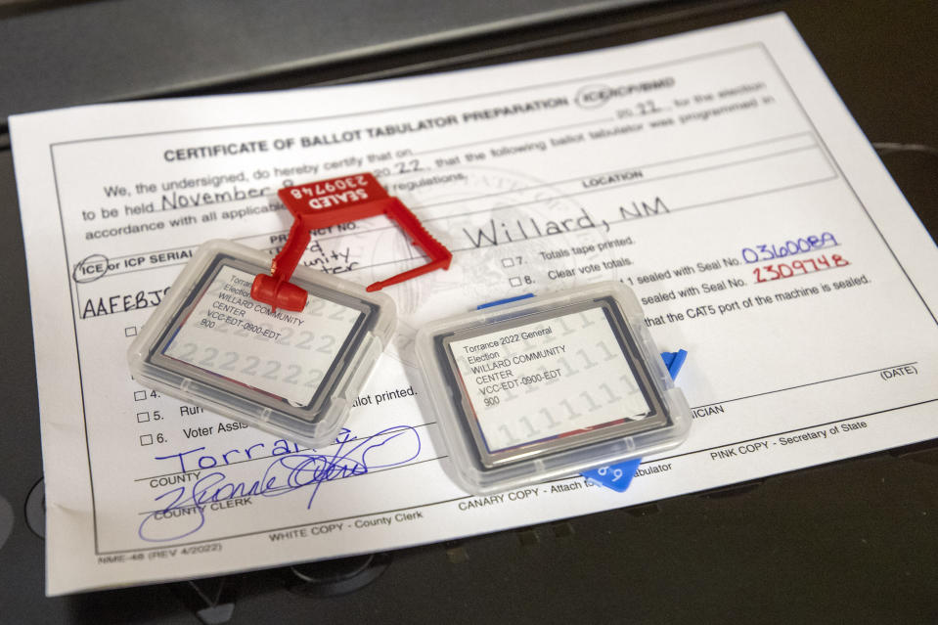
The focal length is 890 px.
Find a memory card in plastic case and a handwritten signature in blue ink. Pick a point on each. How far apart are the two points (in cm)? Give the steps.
Memory card in plastic case: at (550, 387), depth ≈ 17.2 cm
Handwritten signature in blue ink: at (281, 478), depth ≈ 17.0 cm
Difference in the image plane ≈ 5.4 cm
Depth difference = 17.2 − 17.0 = 0.2 cm
Straight-line distance = √(difference in the image plane² + depth difference²) = √(5.4² + 0.2²) = 5.4 cm
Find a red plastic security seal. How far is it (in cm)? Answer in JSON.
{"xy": [331, 214], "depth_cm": 19.5}
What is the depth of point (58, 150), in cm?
19.9
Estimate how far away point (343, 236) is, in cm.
19.7
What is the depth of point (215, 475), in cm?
16.9
